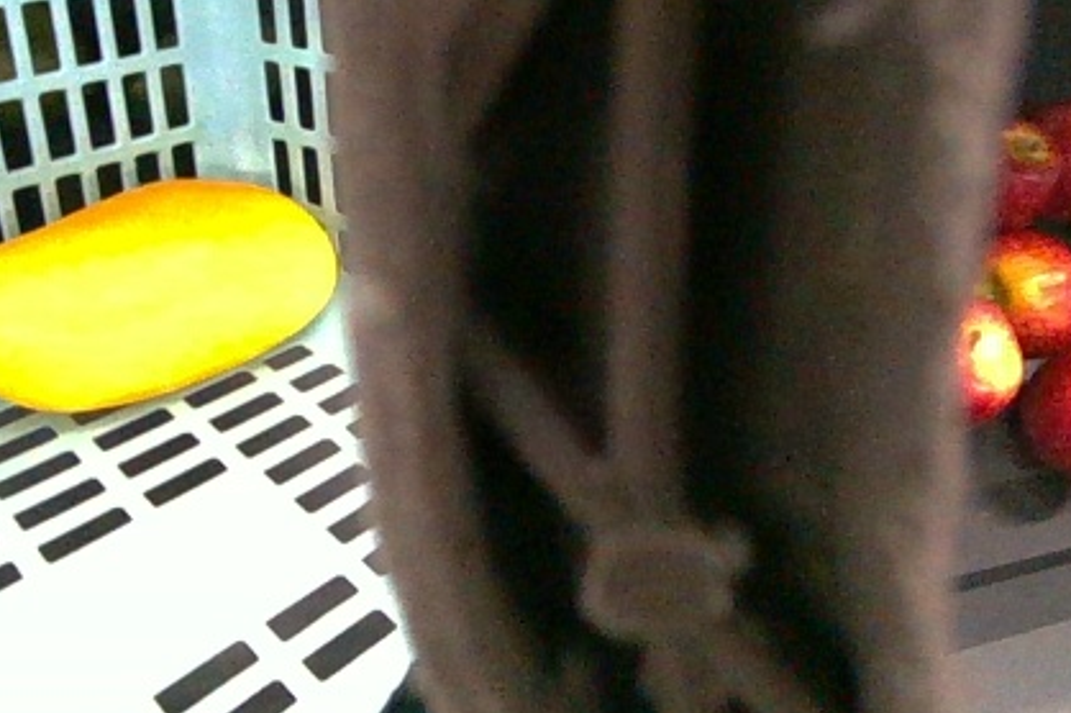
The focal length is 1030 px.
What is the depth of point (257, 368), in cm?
29.1
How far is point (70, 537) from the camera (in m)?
0.248
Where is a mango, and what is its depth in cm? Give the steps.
Location: (172, 280)
Edge pixels: (95, 203), (173, 390)
Span in the image = sqrt((173 - 95)^2 + (390 - 203)^2) = 203 px
Actual span: about 6.1 cm
Distance = focal length * actual span / span in the image = 1030 * 6.1 / 203 = 31.0 cm
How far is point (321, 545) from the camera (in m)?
0.245
